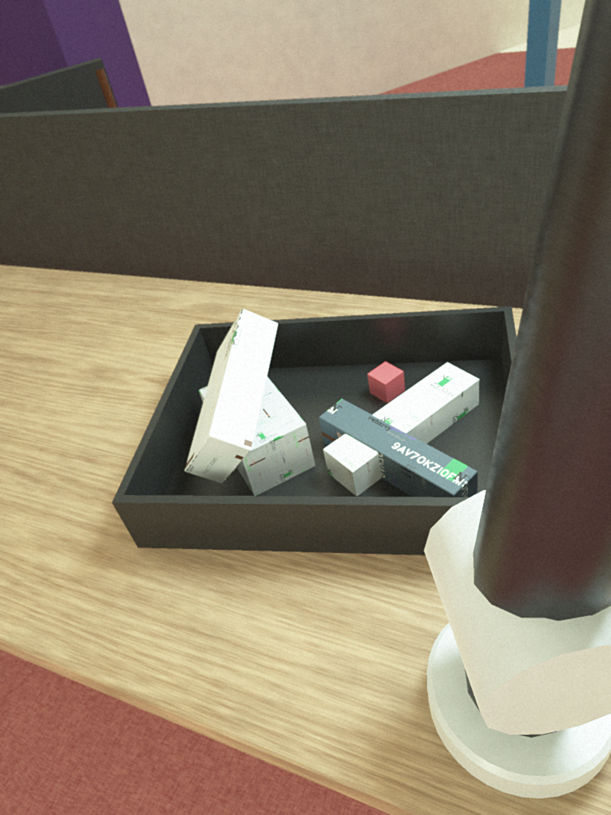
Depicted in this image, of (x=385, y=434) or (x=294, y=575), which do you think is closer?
(x=294, y=575)

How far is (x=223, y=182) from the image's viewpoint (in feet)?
3.35

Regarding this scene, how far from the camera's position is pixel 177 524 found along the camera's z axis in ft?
2.05

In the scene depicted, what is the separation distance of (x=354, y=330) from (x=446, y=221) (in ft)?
0.84

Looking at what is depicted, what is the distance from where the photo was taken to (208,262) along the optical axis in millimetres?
1149

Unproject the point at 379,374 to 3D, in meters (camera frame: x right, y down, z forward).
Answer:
(0.090, -0.040, 0.757)

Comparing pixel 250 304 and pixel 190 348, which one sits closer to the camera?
pixel 190 348

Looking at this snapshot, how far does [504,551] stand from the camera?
32.7 cm

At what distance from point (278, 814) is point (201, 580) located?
0.73m

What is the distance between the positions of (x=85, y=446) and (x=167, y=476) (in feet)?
0.50

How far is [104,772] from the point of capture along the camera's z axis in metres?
1.21

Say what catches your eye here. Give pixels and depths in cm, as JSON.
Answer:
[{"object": "cube", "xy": [386, 382], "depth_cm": 74.5}]

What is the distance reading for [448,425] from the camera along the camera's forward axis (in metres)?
0.71

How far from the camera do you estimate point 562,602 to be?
32.4cm

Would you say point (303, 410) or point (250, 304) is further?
point (250, 304)

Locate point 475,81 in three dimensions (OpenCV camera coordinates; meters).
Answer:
(1.052, -2.017, 3.896)

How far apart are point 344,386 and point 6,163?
84.1 cm

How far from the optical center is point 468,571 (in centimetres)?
38.2
